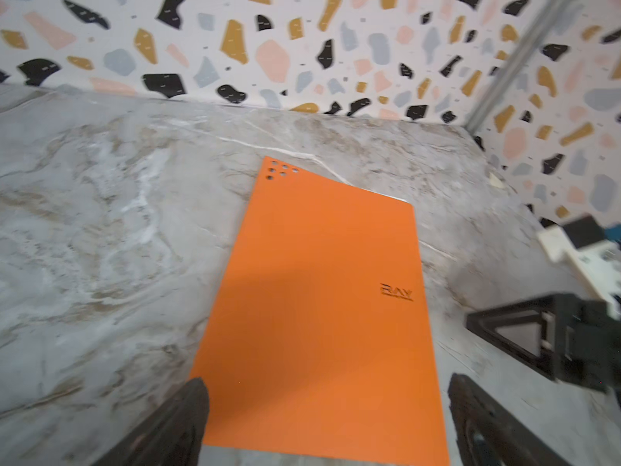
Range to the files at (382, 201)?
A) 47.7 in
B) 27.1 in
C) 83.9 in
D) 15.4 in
D)
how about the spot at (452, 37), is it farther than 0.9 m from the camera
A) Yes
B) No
B)
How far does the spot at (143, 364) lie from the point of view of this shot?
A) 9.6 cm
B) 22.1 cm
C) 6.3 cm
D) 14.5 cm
B)
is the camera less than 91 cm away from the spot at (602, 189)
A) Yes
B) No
A)
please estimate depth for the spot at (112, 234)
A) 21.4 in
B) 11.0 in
B)
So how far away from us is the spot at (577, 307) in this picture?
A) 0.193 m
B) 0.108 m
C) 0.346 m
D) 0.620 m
A)
